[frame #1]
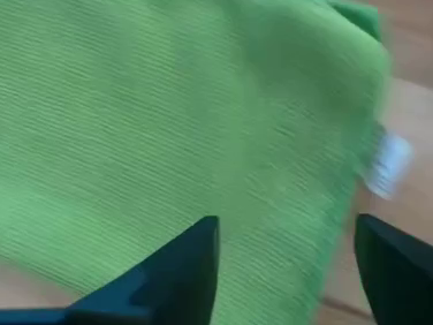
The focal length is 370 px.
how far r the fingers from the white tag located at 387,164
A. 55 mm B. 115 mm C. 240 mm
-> A
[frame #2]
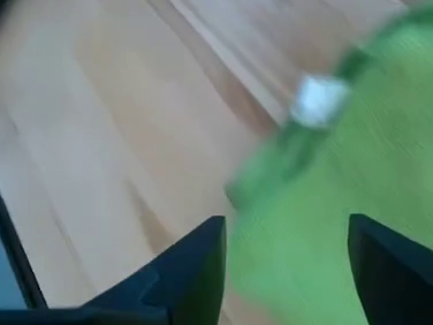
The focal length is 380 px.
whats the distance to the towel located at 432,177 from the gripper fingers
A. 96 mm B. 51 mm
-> A
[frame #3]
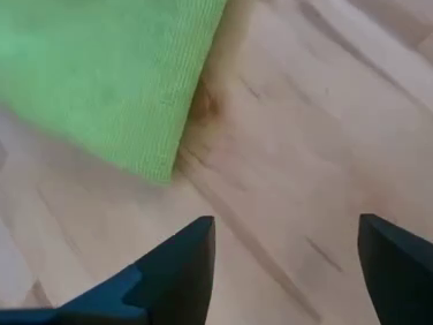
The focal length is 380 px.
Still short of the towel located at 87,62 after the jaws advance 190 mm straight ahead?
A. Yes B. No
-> B
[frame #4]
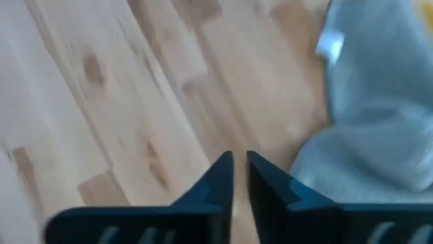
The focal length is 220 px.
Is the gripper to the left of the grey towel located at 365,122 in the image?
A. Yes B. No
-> A
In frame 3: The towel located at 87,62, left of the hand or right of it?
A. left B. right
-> A
